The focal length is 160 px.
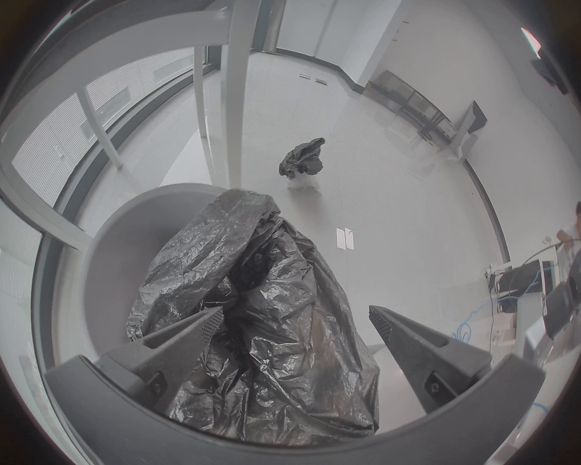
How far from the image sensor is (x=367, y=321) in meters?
0.389

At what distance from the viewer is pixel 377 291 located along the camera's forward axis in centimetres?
42.1

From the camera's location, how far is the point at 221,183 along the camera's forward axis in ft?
1.451

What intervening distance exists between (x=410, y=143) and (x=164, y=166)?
159.0 cm

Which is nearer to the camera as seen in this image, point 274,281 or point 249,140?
point 274,281

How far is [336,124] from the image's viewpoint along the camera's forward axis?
733 millimetres

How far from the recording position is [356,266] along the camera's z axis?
0.438 meters

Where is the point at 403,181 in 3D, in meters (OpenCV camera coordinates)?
(0.573, -0.258, 0.673)

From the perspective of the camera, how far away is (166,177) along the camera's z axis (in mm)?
388

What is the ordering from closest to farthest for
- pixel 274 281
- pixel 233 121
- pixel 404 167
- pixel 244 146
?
pixel 274 281 → pixel 233 121 → pixel 244 146 → pixel 404 167

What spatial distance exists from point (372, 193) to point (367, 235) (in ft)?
0.635

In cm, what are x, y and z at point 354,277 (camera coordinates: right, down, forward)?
(18.1, 13.0, 42.6)

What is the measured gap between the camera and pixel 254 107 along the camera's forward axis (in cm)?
63.9

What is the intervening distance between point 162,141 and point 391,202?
3.042 feet

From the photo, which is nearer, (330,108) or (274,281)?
(274,281)

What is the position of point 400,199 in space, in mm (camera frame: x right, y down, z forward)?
(486, -147, 602)

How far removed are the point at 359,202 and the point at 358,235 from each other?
0.426 feet

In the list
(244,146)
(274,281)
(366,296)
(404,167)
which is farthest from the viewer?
(404,167)

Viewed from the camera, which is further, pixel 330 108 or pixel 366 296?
pixel 330 108

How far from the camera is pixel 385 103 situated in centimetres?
133.0

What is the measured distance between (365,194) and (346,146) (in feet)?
0.927

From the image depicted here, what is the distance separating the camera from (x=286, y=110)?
68.6 cm

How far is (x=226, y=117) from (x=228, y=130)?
0.018 metres
